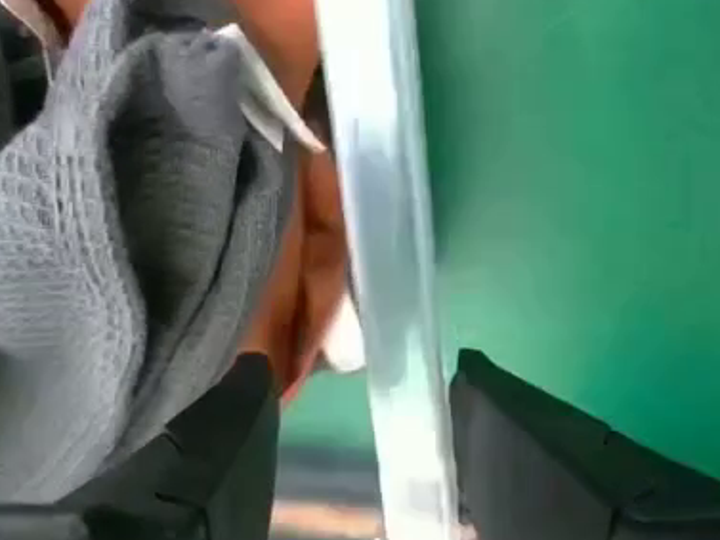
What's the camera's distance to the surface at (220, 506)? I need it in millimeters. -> 61 mm.
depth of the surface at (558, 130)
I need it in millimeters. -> 186 mm.
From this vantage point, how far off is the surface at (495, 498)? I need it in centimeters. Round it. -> 9 cm.
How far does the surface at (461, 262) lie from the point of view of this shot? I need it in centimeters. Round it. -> 20 cm.
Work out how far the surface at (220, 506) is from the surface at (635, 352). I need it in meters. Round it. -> 0.17 m.
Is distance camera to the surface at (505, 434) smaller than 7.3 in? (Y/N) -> Y.
